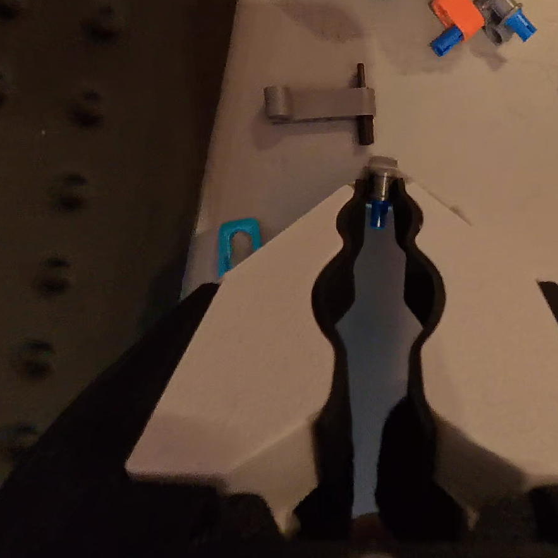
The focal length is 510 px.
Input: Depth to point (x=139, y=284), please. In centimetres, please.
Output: around 14.7 cm
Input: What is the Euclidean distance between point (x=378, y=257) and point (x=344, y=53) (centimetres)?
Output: around 6.3 cm
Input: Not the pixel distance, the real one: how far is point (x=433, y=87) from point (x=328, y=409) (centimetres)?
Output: around 11.3 cm
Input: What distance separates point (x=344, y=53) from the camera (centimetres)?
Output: around 14.8 cm
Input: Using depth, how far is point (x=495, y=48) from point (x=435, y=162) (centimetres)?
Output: around 4.0 cm
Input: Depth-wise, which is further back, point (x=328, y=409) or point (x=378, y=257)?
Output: point (x=378, y=257)
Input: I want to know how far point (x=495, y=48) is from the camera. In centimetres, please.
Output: around 14.2 cm
